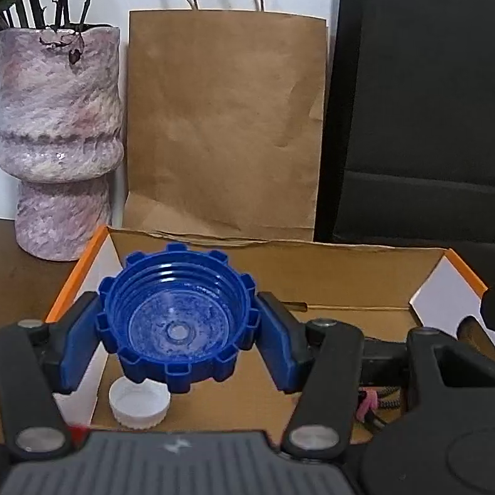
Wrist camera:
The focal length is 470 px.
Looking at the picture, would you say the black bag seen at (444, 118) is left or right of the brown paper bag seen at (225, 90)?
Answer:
Right
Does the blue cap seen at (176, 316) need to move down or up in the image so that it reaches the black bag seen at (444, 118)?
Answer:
Up
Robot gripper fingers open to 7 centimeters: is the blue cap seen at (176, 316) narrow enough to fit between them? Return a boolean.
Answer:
True
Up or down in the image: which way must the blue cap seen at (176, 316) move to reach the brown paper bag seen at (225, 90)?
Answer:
Up
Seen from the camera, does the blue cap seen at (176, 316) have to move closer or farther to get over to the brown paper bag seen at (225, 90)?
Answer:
Farther
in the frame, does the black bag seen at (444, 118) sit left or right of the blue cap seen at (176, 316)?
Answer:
Right
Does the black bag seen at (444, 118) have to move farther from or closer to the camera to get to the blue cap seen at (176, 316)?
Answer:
Closer
